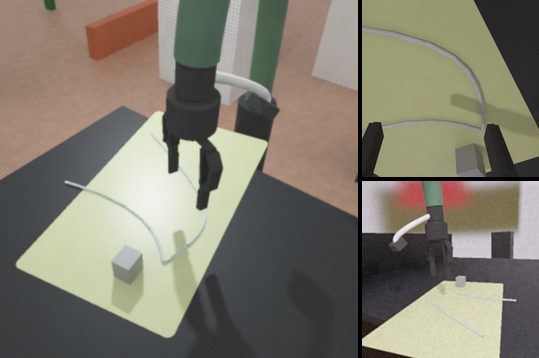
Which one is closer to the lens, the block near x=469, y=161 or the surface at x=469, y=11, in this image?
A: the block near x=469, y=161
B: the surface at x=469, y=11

B: the surface at x=469, y=11

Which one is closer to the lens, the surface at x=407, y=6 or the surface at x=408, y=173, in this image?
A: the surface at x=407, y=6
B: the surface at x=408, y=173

A: the surface at x=407, y=6

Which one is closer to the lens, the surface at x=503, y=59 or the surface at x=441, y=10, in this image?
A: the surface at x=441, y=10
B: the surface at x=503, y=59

A: the surface at x=441, y=10

